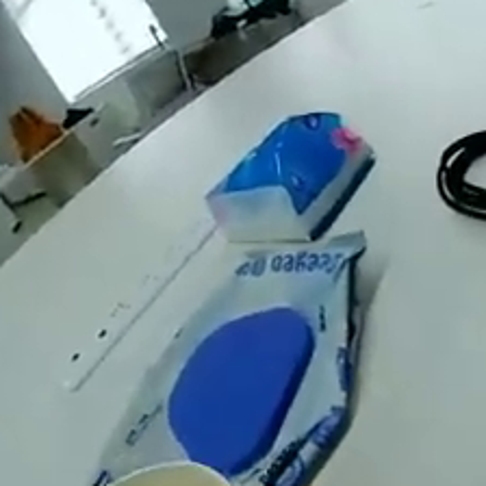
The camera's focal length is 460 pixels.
From the image, the width of the smaller blue tissue packet at (x=298, y=176) is estimated at 9.0 cm.
Relative to the camera, the smaller blue tissue packet at (x=298, y=176) sits at a depth of 36.8 cm.
